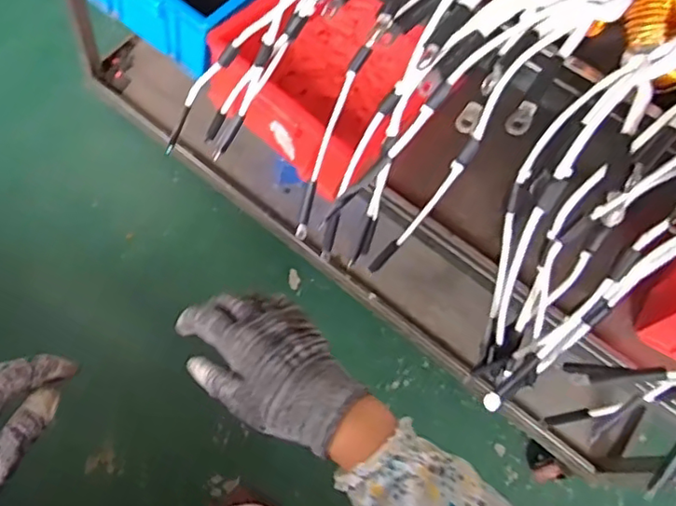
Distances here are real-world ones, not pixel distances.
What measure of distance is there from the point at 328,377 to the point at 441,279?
1.00 m

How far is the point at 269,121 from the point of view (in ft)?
3.07

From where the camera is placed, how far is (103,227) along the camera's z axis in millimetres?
1410

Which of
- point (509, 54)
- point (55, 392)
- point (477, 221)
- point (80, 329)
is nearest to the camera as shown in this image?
point (55, 392)

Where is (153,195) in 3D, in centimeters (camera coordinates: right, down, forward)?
(-47.9, -15.0, 143.1)

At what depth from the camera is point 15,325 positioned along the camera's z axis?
1.33 m

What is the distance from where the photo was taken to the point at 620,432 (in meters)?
1.34

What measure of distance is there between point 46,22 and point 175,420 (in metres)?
1.12

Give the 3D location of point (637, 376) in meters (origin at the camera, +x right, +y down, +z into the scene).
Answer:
(0.268, 0.112, 0.623)

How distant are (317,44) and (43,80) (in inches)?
33.90

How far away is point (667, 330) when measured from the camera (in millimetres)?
939

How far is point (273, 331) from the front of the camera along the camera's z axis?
1.324 feet

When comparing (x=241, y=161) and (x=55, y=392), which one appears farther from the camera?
(x=241, y=161)

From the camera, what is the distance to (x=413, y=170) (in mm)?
926

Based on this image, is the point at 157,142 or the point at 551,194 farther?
the point at 157,142

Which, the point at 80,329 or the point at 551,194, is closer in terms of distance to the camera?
the point at 551,194

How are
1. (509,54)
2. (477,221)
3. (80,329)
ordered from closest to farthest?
(509,54), (477,221), (80,329)

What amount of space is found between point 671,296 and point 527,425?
58.3 cm

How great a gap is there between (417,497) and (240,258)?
1.17 m

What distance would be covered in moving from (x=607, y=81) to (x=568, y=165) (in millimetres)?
99

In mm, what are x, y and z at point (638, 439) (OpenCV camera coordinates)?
(586, 374, 1364)

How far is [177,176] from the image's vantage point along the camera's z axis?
4.754 feet

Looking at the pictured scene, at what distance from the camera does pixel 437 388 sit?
1.47 metres
